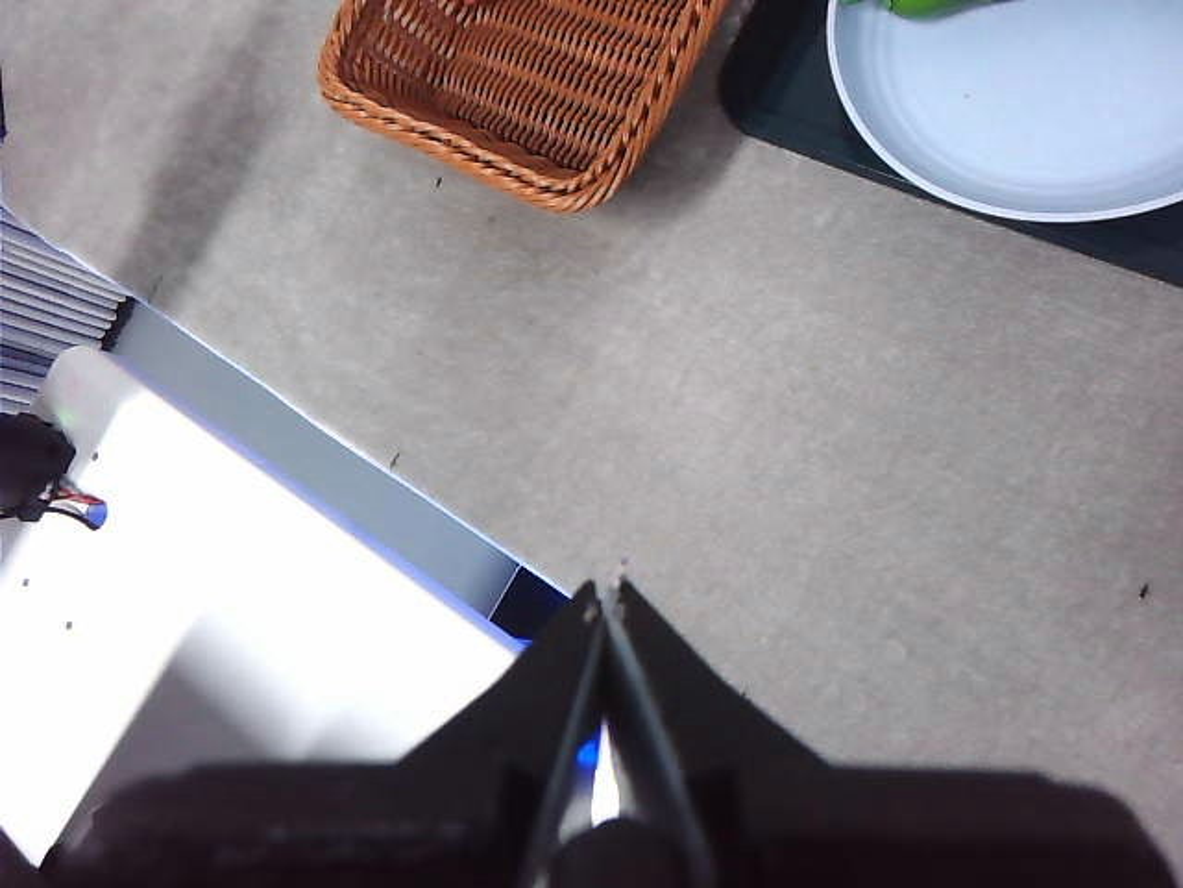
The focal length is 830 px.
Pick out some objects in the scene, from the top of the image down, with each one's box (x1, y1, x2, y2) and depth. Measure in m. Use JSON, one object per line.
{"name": "brown wicker basket", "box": [318, 0, 726, 211], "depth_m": 0.438}
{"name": "white plate", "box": [828, 0, 1183, 222], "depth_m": 0.360}
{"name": "black tray", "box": [721, 0, 1183, 285], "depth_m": 0.402}

